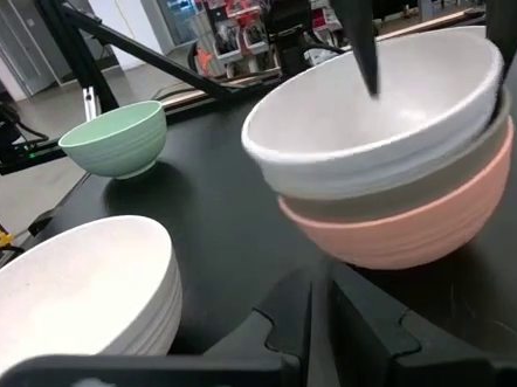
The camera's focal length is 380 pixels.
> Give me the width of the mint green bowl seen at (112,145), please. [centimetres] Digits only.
12.8
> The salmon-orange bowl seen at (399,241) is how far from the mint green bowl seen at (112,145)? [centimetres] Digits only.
40.7
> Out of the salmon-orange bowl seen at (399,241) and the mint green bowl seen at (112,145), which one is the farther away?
mint green bowl
